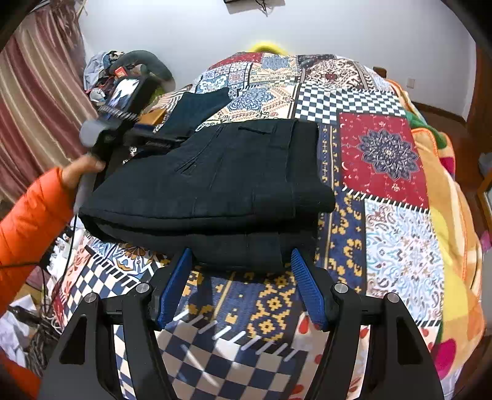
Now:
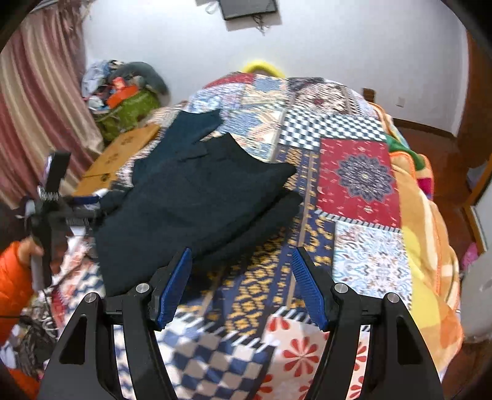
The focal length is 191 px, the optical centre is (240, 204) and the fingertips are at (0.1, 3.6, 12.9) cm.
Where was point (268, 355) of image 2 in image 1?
[297, 363]
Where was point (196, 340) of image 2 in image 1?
[211, 349]
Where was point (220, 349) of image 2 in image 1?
[241, 359]
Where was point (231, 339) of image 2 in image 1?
[253, 346]
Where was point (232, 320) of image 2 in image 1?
[254, 322]
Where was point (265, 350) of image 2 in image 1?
[294, 357]
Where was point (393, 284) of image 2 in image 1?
[426, 270]
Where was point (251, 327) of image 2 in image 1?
[279, 330]
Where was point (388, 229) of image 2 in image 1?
[417, 209]
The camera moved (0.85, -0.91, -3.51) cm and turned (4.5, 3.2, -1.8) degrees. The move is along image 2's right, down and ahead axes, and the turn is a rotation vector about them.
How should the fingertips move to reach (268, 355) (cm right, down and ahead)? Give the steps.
Same point in image 1: (297, 363)
Lens distortion: too large to triangulate
Depth by eye ≈ 12.0 cm
Right of the camera ≈ 2.3 cm
Down from the camera ≈ 12.5 cm
From the fingertips = (right, down, depth) − fingertips = (2.3, 12.5, 12.0) − (0.1, 3.6, 12.9) = (2.2, 8.9, -0.9) cm
Between the fingers? no
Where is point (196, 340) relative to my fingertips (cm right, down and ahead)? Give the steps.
Same point in image 1: (211, 349)
Lens distortion: significant, but it mostly cancels in the depth
Without the rotation = (211, 349) rotated by (-4.5, -3.2, 1.8) degrees = (192, 375)
Parallax in y = 375 − 340 = 35 px
Pixels from centre = 375 − 204 = 171 px
Depth = (focal length × move down − pixels from centre × move ahead) / parallax = (191 × (-0.91) − 171 × (-3.51)) / 35 = (-173.81 − (-600.21)) / 35 = 426.4 / 35 = 12.2 cm
Right of the camera ≈ -3.6 cm
Down from the camera ≈ 11.0 cm
From the fingertips = (right, down, depth) − fingertips = (-3.6, 11.0, 12.2) − (0.1, 3.6, 12.9) = (-3.7, 7.4, -0.7) cm
Between the fingers? no
